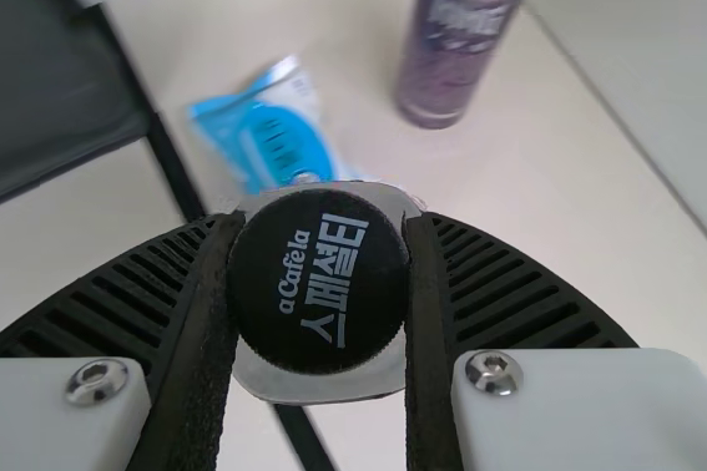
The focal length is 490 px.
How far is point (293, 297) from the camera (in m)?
0.10
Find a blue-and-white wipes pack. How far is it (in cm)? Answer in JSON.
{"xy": [263, 126], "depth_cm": 30.0}
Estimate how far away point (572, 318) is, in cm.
7.9
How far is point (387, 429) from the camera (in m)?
0.30
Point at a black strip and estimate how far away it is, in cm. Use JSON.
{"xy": [297, 424], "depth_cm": 30.2}
